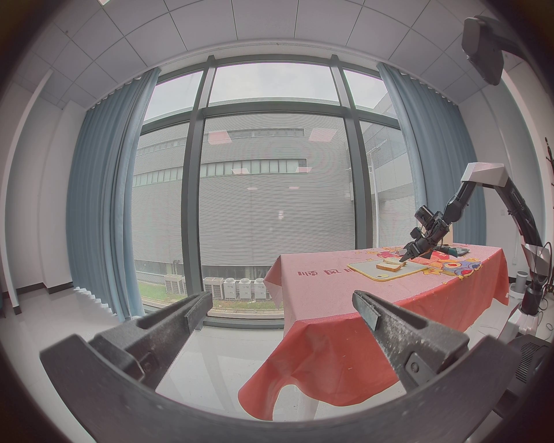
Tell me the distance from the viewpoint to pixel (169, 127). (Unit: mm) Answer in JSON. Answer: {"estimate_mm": 1157}
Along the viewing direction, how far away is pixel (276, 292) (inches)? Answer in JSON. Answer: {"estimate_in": 27.7}
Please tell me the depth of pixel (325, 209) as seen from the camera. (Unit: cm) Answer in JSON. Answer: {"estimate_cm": 124.9}
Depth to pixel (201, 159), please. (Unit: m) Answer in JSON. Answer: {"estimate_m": 1.229}
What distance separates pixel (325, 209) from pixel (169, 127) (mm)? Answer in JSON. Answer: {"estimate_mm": 1717}
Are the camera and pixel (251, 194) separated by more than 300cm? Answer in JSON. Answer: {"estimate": false}
